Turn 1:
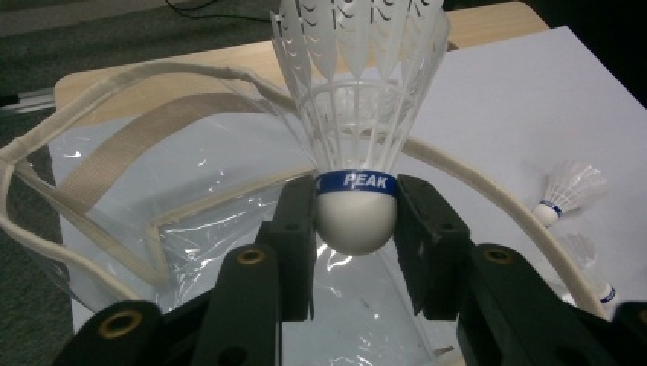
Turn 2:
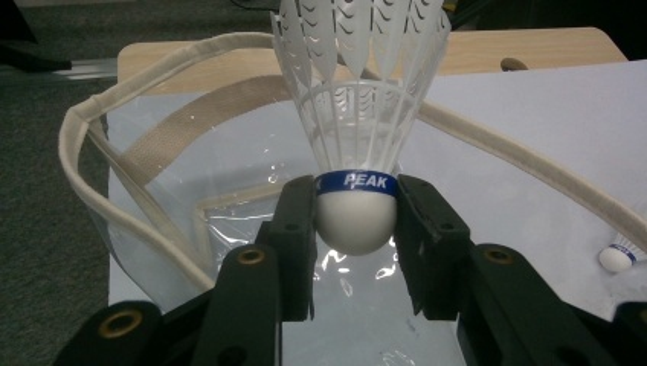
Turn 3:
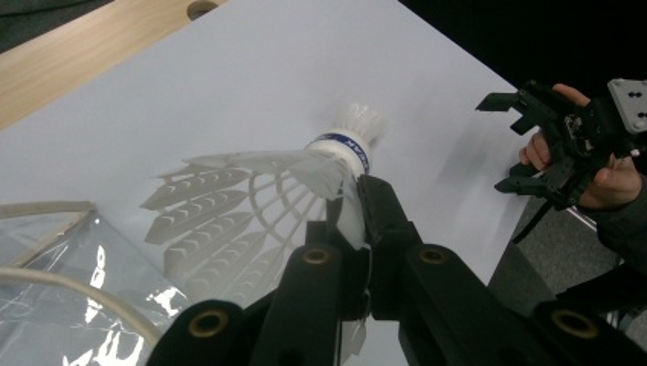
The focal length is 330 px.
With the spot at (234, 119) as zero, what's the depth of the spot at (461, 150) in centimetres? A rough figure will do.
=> 6 centimetres
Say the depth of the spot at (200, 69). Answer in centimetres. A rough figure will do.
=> 41 centimetres
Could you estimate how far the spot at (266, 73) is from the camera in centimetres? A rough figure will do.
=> 43 centimetres
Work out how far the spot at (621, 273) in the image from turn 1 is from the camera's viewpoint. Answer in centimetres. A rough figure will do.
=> 39 centimetres
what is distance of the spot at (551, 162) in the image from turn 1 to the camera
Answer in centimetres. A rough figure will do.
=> 44 centimetres
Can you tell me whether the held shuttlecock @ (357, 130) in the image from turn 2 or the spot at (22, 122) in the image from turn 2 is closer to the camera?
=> the held shuttlecock @ (357, 130) in the image from turn 2
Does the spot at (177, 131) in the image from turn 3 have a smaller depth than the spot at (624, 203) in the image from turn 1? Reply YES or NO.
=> YES
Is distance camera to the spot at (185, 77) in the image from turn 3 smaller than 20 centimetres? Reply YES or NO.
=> NO
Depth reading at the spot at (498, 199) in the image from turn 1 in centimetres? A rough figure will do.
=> 16 centimetres
